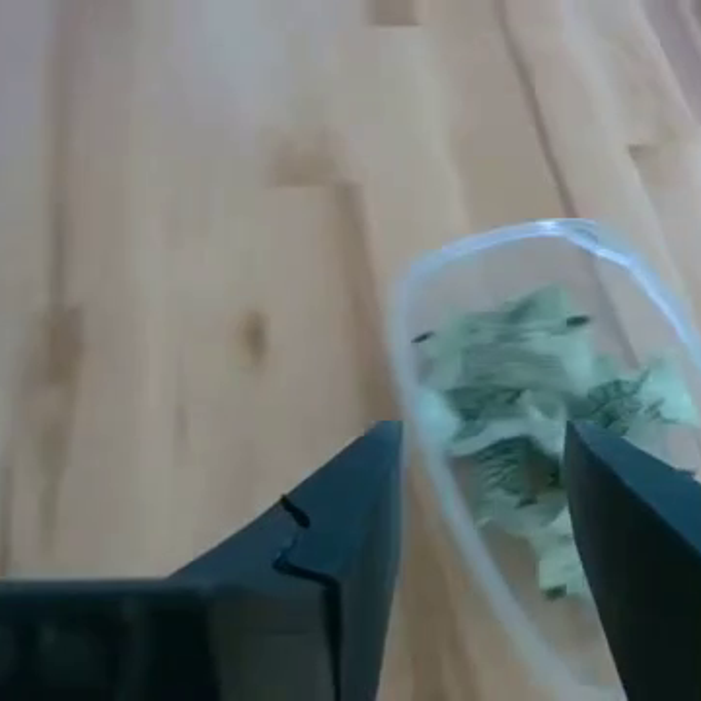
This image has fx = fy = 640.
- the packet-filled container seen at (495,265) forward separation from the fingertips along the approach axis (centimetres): 16.4
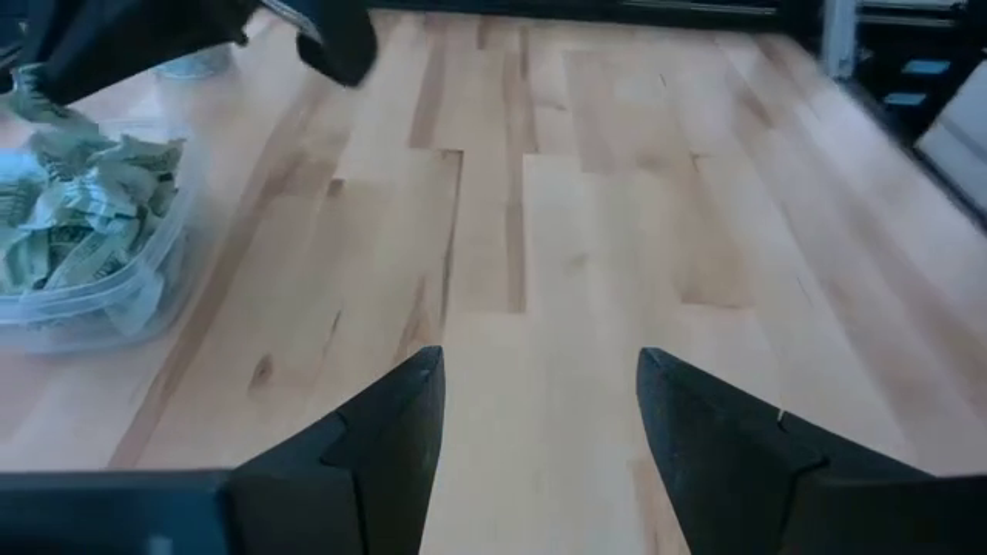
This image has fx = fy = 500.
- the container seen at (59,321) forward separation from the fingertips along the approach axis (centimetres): 10.8
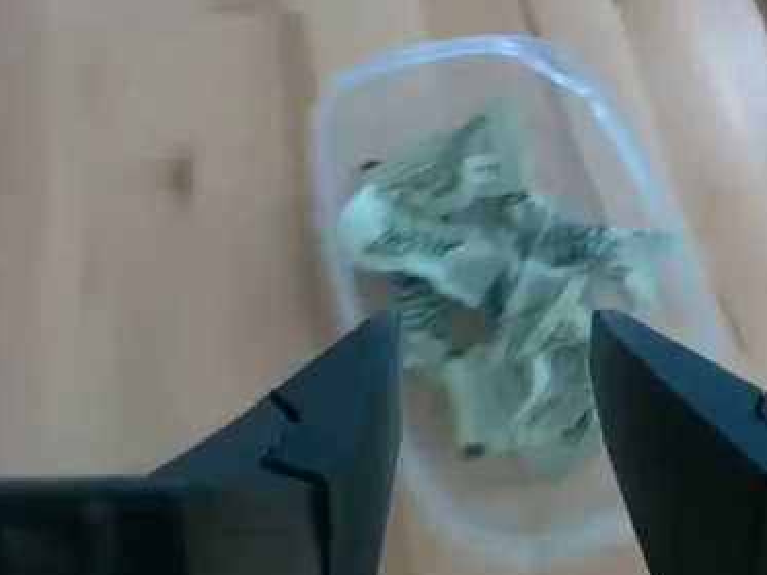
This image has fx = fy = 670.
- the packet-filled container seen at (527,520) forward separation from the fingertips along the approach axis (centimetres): 6.3
